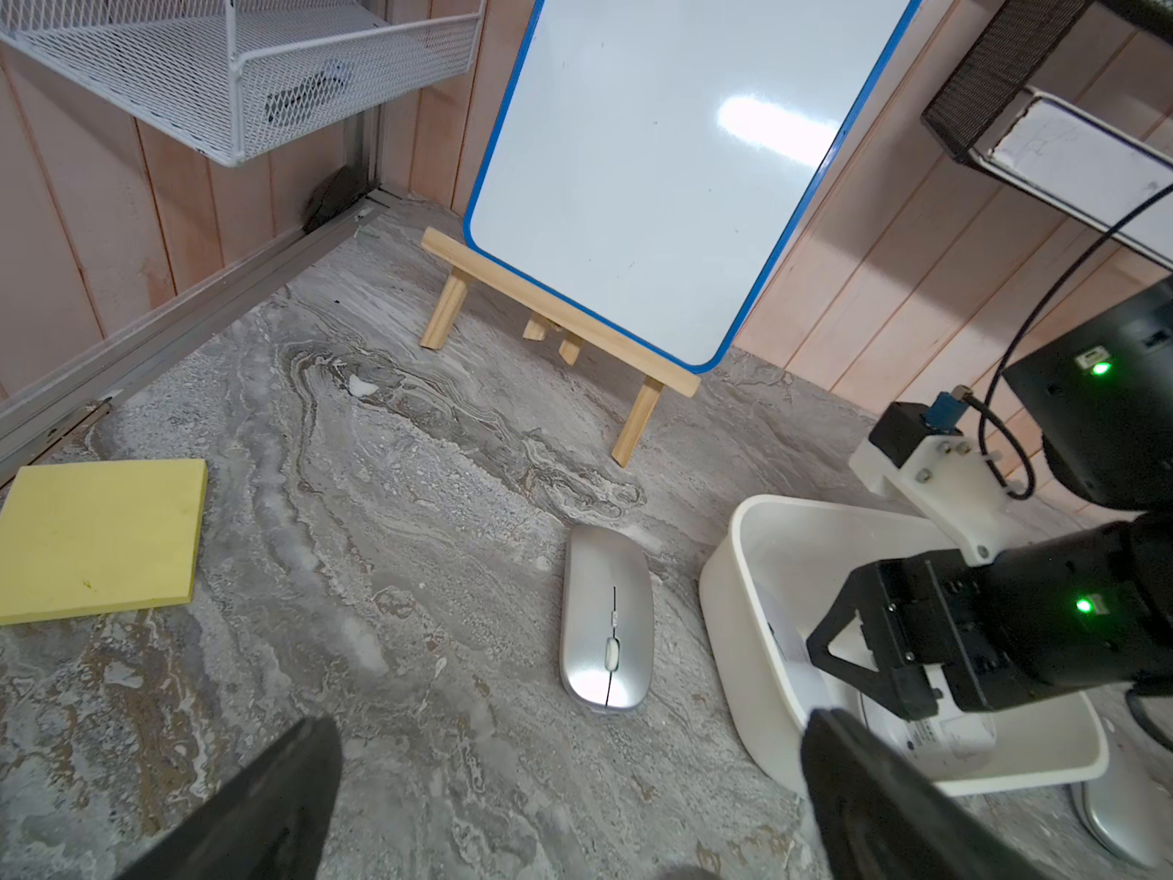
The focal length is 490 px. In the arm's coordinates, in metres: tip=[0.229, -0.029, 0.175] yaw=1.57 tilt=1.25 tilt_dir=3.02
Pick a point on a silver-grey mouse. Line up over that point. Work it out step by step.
Silver-grey mouse: pixel (606, 618)
Spot straight below the gripper: (442, 853)
Error right in the image ≈ 0.070 m
Error up in the image ≈ 0.099 m
Image right, in the arm's axes = (cos(yaw), sin(yaw)) = (cos(1.57), sin(1.57)) = (0.001, 1.000)
Image up, in the arm's axes = (-sin(yaw), cos(yaw)) = (-1.000, 0.001)
Move = error right * image right + error up * image up = 0.070 * (0.001, 1.000) + 0.099 * (-1.000, 0.001) = (-0.099, 0.070) m
Goal = tip + move = (0.229, -0.029) + (-0.099, 0.070) = (0.130, 0.041) m
Distance to move = sqrt((-0.099)^2 + 0.070^2) = 0.121 m
Lined up before moving (within 0.02 m)? 0.121 >= 0.02, so no
